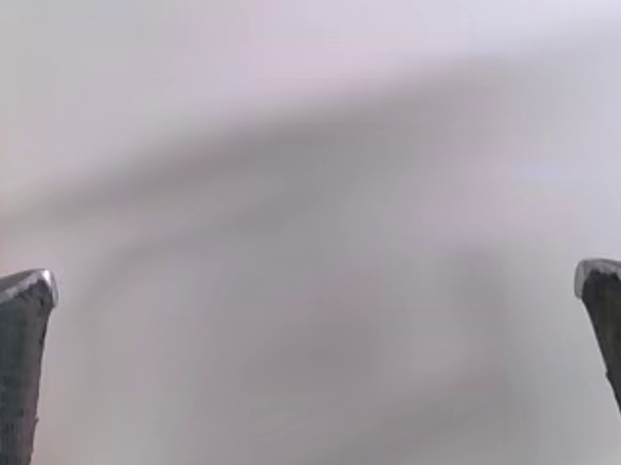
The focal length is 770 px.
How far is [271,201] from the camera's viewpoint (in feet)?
0.516

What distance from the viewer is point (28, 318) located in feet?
0.294

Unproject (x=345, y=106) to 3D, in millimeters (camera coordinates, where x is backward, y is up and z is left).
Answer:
(-170, 28, -7)

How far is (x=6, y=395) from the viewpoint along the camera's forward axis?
3.20 inches

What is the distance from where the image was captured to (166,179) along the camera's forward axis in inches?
6.10

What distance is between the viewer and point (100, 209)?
149mm

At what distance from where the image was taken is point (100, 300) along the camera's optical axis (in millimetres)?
140

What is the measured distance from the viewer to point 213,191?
0.156 meters

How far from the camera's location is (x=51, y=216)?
14.5 centimetres

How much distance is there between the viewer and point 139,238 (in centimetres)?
14.8
